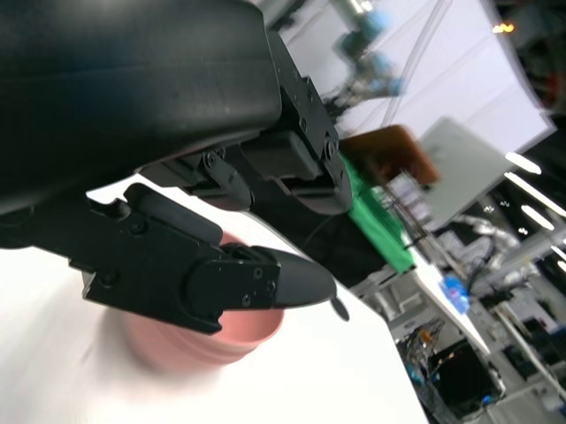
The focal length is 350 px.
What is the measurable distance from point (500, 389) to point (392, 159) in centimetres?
198.7

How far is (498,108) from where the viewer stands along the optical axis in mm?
2242

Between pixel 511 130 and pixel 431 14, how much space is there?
96.2 centimetres

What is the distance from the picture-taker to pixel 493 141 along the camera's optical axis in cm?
234.8

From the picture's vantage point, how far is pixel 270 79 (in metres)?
0.090

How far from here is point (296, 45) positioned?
1.865 metres

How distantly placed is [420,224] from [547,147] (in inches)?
169.13

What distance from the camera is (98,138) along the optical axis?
0.198 ft

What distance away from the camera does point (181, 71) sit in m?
0.069

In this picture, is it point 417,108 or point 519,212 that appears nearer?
point 417,108

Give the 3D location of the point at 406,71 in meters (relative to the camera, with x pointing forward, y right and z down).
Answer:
(2.097, 0.712, -0.845)

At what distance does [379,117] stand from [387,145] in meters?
1.130

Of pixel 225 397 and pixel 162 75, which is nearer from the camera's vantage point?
pixel 162 75

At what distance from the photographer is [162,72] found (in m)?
0.065

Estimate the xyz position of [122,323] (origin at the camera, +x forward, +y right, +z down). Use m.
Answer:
(0.283, -0.135, 0.091)

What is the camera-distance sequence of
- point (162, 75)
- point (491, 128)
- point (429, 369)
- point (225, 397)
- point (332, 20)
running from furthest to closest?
point (429, 369)
point (491, 128)
point (332, 20)
point (225, 397)
point (162, 75)

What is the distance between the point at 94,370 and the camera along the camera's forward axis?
24.1cm
